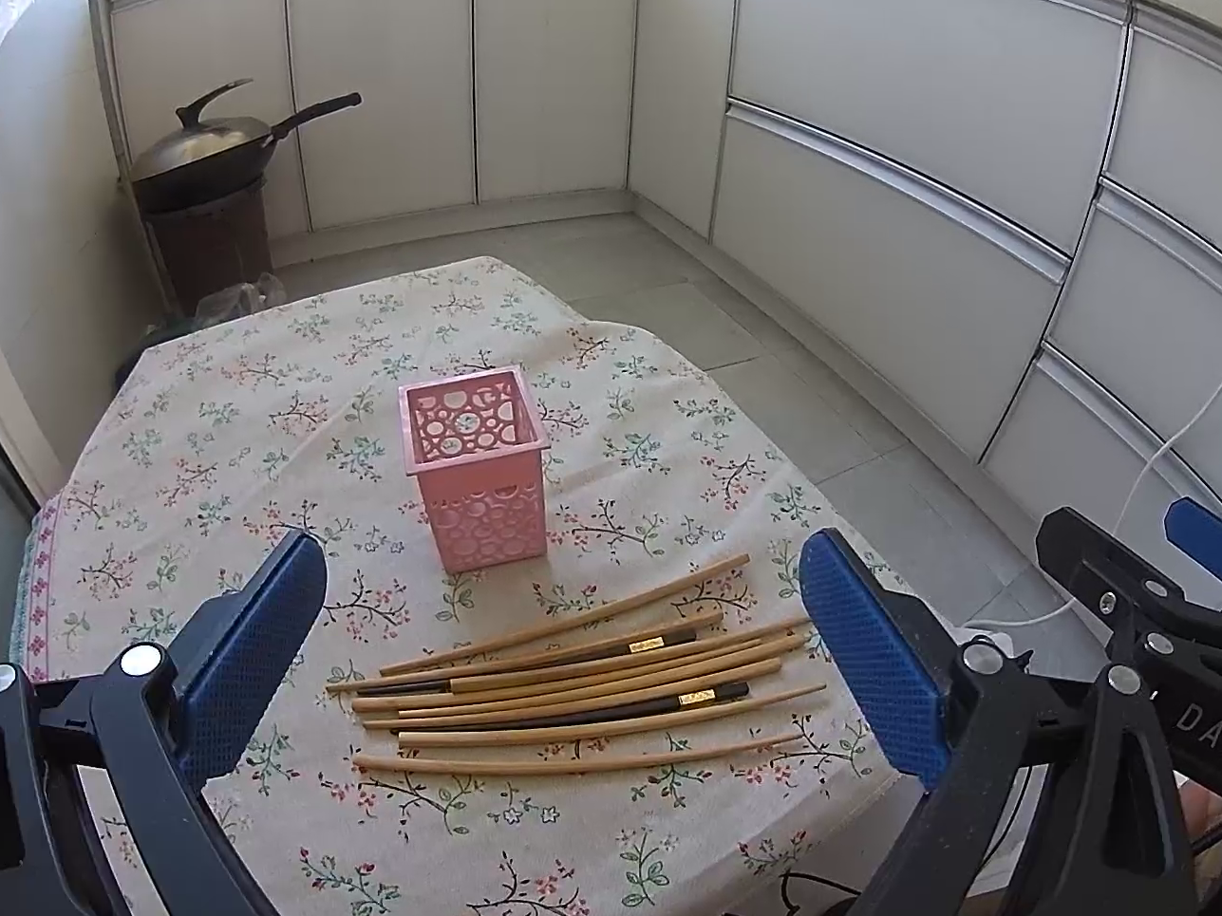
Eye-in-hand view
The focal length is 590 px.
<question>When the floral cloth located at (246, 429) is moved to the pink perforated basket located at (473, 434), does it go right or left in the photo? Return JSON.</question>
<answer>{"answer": "right"}</answer>
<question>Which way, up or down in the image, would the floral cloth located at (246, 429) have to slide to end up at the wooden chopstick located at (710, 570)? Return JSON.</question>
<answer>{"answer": "down"}</answer>
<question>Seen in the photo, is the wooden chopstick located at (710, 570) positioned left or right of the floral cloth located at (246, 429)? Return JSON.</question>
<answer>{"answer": "right"}</answer>
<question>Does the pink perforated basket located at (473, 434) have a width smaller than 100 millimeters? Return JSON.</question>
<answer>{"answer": true}</answer>
